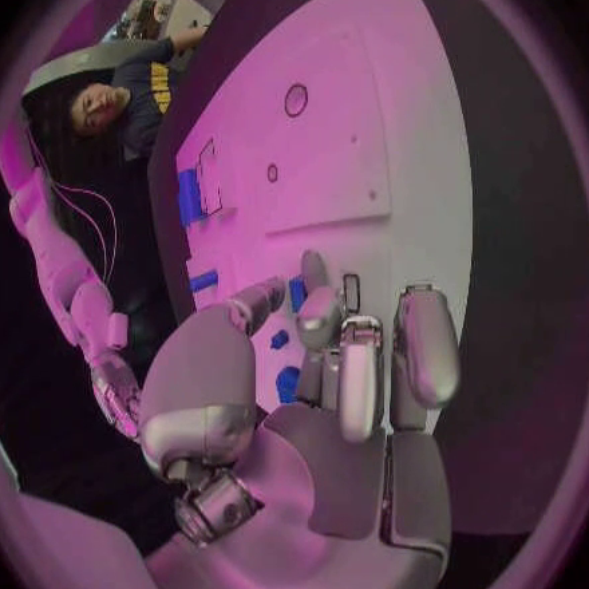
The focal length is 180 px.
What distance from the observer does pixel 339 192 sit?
0.113 m

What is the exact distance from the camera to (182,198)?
0.720 ft

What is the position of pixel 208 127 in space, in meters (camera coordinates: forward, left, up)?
(0.192, 0.115, 0.183)

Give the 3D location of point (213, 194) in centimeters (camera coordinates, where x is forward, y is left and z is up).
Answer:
(18.2, 9.0, 9.1)

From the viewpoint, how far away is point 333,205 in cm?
11.8

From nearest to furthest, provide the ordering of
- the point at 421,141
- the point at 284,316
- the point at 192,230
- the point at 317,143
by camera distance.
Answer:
the point at 421,141, the point at 317,143, the point at 284,316, the point at 192,230

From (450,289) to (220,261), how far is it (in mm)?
244

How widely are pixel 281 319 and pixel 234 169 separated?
140 mm

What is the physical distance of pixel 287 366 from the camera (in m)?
0.208

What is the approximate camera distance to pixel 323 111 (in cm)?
10.4

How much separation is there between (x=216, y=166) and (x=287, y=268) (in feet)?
0.402

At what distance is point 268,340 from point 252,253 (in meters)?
0.084

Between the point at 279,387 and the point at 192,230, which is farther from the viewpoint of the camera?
the point at 192,230

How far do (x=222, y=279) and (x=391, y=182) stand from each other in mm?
211

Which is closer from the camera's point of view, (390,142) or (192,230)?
(390,142)

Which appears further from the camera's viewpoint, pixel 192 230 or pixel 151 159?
pixel 151 159

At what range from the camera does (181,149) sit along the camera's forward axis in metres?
0.247

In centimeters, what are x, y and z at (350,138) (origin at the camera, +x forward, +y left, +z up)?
(10.0, -3.6, 8.1)

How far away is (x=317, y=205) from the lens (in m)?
0.125

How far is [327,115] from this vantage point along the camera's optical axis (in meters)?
0.103

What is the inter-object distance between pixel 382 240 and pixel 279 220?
0.274 ft

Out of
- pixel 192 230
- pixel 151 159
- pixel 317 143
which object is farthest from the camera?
pixel 151 159

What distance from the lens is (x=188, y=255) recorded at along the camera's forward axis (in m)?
0.320
